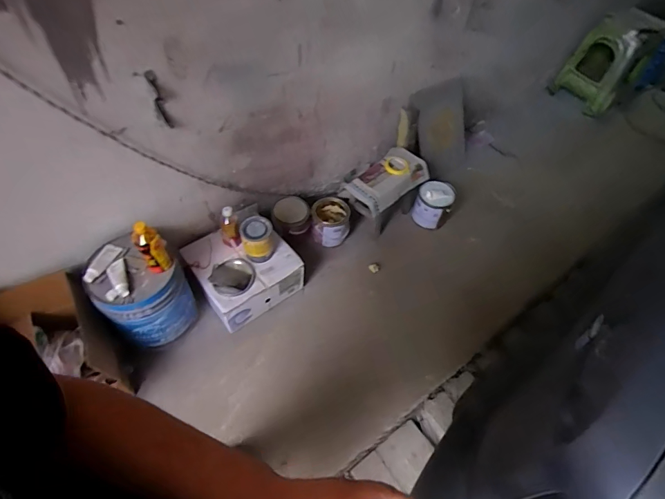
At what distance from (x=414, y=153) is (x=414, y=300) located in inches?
25.65

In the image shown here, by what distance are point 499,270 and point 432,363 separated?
0.465 metres

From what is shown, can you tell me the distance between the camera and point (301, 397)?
1389 millimetres

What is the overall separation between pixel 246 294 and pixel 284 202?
0.405 metres

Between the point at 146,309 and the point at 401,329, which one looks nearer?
the point at 146,309

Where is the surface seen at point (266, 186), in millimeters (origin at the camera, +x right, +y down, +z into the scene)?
(-259, -248, 1546)

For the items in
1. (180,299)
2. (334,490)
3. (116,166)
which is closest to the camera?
(334,490)

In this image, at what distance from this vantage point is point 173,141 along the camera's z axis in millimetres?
1085

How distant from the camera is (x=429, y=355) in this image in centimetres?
148.8

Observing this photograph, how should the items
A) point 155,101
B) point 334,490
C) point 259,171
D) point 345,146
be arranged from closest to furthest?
point 334,490
point 155,101
point 259,171
point 345,146

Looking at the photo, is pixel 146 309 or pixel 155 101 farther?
pixel 146 309

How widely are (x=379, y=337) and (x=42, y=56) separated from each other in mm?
1287

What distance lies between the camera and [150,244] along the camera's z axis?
1.094 m

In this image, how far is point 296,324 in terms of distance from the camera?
1522 millimetres

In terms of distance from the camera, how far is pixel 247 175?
1452mm

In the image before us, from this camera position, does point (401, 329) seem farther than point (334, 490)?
Yes

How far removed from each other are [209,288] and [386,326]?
685 mm

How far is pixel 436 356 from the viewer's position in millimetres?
1487

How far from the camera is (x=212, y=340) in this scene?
1.387 metres

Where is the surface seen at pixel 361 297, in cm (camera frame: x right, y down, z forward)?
(11.7, 19.6, 161.1)

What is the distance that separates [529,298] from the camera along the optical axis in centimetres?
147.0

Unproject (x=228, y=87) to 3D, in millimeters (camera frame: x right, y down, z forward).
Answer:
(-295, -460, 1120)

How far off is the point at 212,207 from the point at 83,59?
62.0cm
